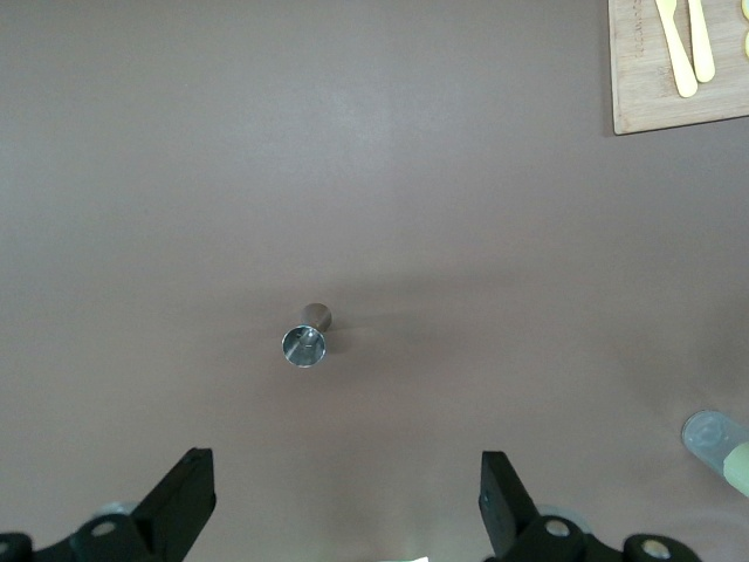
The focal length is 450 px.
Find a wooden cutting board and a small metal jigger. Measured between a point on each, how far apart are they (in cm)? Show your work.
Wooden cutting board: at (648, 104), depth: about 54.7 cm
Small metal jigger: at (302, 344), depth: about 50.4 cm
Difference across the image: about 50.3 cm
Depth difference = 54.7 - 50.4 = 4.3 cm
Total distance = sqrt(difference across the image^2 + depth difference^2) = sqrt(50.3^2 + 4.3^2) = 50.5 cm
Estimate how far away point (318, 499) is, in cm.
66.8
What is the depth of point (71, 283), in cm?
58.5
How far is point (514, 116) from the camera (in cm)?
56.2
